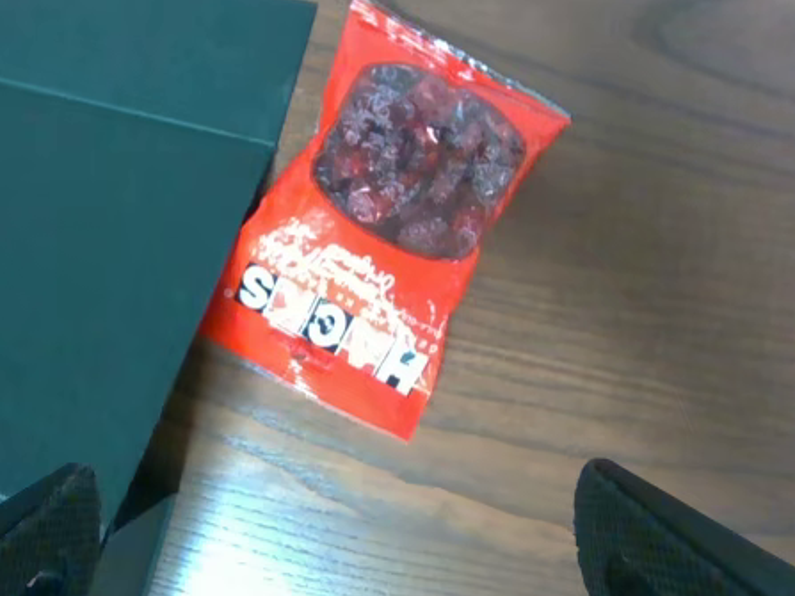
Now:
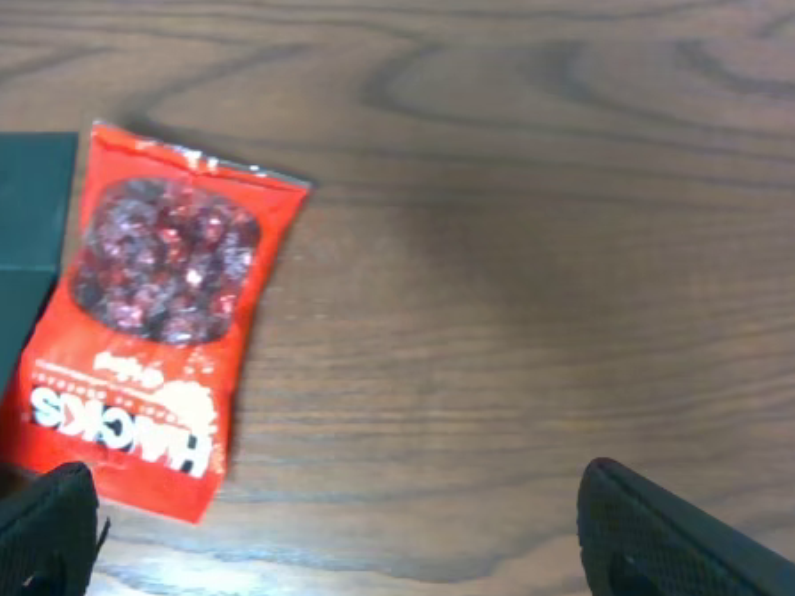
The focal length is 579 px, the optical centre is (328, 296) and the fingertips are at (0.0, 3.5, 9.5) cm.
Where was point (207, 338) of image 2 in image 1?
[446, 254]
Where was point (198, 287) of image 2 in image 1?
[445, 197]
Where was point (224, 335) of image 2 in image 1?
[465, 255]
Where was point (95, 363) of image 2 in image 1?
[324, 253]
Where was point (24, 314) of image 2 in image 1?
[245, 185]
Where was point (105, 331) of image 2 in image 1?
[343, 222]
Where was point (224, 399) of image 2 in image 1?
[447, 321]
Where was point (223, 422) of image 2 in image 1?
[441, 343]
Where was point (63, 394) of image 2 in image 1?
[280, 278]
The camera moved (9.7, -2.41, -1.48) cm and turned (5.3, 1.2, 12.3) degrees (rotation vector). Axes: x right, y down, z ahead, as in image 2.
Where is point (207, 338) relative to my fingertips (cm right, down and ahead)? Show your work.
Match in image 1: (446, 254)
Lens distortion: small
Without the rotation = (446, 254) rotated by (-5.3, -1.2, -12.3) degrees = (427, 285)
Disparity in x = 427 - 207 = 220 px
Pixels from centre = 427 - 328 = 99 px
Depth = (focal length * move right - pixels from centre * move ahead) / disparity = (579 * 9.7 - 99 * (-1.48)) / 220 = (5616.3 - (-146.52)) / 220 = 5762.82 / 220 = 26.2 cm
Right of the camera = (x - centre x) * depth / focal length = (207 - 328) * 26.2 / 579 = -5.5 cm
Down from the camera = (y - centre y) * depth / focal length = (338 - 296) * 26.2 / 579 = 1.9 cm
From the fingertips = (right, down, depth) - fingertips = (-5.5, 1.9, 26.2) - (0.0, 3.5, 9.5) = (-5.5, -1.6, 16.7) cm
Would the fingertips close on that exact spot? no
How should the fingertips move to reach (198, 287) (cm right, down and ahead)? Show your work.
Match in image 1: (445, 197)
Lens distortion: small
Without the rotation = (445, 197) rotated by (-5.3, -1.2, -12.3) degrees = (413, 230)
Disparity in x = 413 - 198 = 215 px
Pixels from centre = 413 - 328 = 85 px
Depth = (focal length * move right - pixels from centre * move ahead) / disparity = (579 * 9.7 - 85 * (-1.48)) / 215 = (5616.3 - (-125.8)) / 215 = 5742.1 / 215 = 26.7 cm
Right of the camera = (x - centre x) * depth / focal length = (198 - 328) * 26.7 / 579 = -6.0 cm
Down from the camera = (y - centre y) * depth / focal length = (287 - 296) * 26.7 / 579 = -0.4 cm
From the fingertips = (right, down, depth) - fingertips = (-6.0, -0.4, 26.7) - (0.0, 3.5, 9.5) = (-6.0, -3.9, 17.2) cm
Would the fingertips close on that exact spot? no
